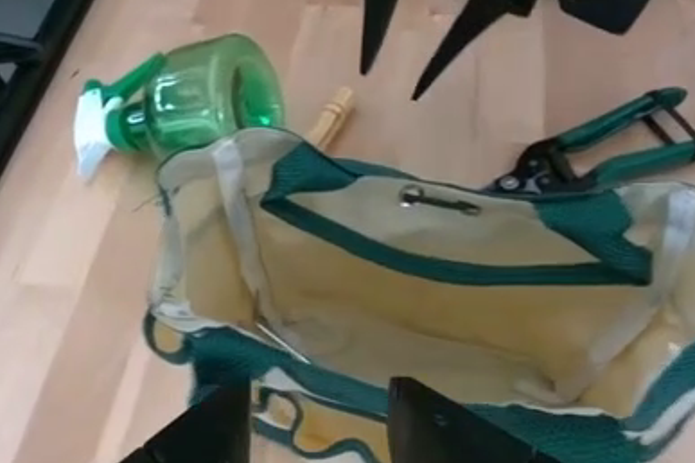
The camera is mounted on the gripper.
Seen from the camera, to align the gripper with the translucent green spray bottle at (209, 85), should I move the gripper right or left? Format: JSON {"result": "left"}
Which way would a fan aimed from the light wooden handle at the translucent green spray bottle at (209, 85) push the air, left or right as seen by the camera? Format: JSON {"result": "left"}
